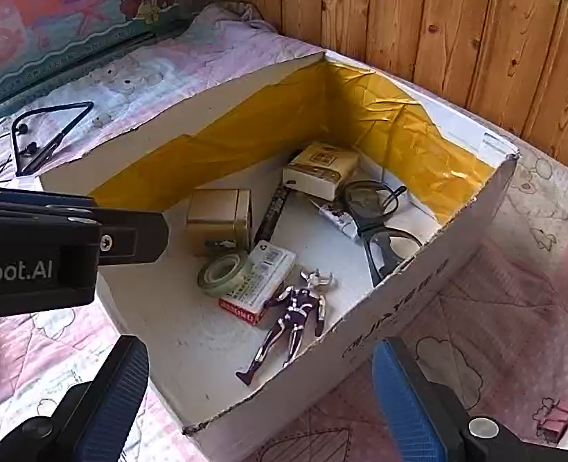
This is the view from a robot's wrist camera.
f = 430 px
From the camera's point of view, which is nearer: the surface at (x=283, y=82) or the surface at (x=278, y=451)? Should be the surface at (x=278, y=451).
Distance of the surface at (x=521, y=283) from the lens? 337 millimetres from the camera.
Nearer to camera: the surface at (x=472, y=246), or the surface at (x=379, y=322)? I'd say the surface at (x=379, y=322).
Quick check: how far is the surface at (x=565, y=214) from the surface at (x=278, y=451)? Around 377 millimetres, point to point.
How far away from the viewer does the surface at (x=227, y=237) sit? The surface at (x=227, y=237) sits about 355 millimetres away.
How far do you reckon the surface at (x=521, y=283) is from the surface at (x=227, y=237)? 263 millimetres
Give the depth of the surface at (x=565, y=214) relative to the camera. Close to 394 millimetres.
